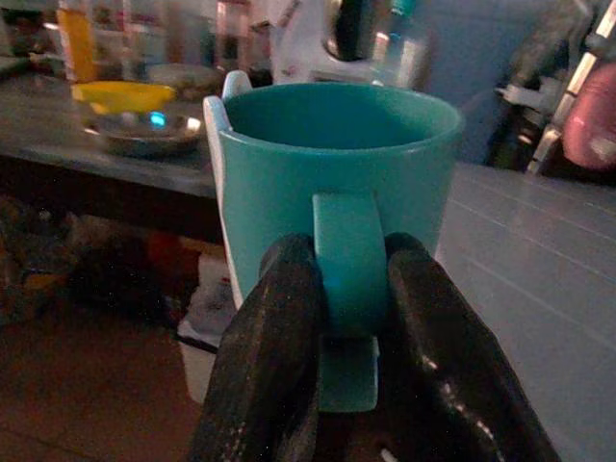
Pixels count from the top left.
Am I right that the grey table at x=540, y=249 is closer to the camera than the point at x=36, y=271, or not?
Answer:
yes
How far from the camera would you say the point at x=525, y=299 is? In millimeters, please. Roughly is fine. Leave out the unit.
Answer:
288
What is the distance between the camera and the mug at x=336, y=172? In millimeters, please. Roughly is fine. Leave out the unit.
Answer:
89
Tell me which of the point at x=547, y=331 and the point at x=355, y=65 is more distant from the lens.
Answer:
point at x=355, y=65
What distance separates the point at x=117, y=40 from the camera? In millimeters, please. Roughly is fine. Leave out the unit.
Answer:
881
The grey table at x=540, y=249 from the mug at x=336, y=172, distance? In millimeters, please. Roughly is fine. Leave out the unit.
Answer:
357
